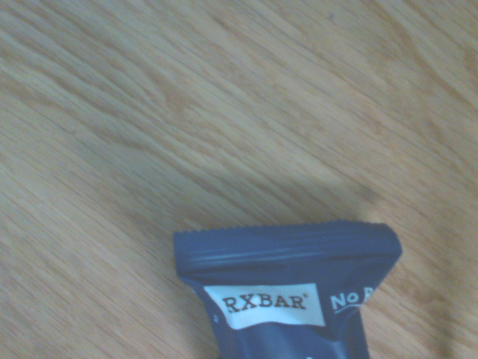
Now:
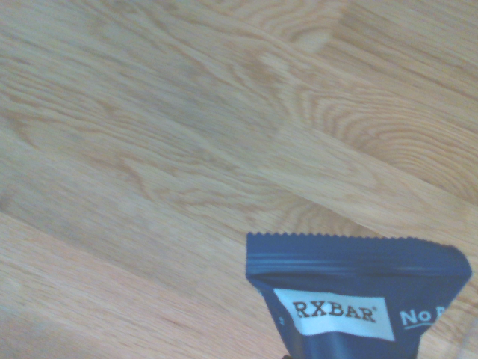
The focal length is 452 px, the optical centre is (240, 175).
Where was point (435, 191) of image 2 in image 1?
out of view
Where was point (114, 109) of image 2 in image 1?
[196, 109]
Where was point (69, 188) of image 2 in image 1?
[59, 267]
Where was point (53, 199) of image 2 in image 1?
[20, 283]
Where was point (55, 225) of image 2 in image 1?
[16, 339]
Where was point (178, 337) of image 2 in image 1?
out of view
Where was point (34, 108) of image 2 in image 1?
[14, 66]
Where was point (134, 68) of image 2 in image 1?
[264, 20]
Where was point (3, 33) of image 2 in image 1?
out of view
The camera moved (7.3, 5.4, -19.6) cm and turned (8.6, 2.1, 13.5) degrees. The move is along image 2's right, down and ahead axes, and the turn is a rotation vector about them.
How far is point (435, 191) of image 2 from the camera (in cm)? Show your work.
In image 1: out of view, so can't triangulate
Depth: about 35.2 cm
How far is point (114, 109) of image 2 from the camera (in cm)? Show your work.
In image 1: (196, 109)
Lens distortion: small
Corrected for the turn = (196, 109) rotated by (-8.6, -2.1, -13.5) degrees = (174, 190)
Shift in y = 190 - 109 = 81 px
Pixels from centre = 190 - 175 = 15 px
Depth = (focal length * move down - pixels from centre * move ahead) / shift = (452 * 5.4 - 15 * (-19.6)) / 81 = (2440.8 - (-294)) / 81 = 2734.8 / 81 = 33.8 cm
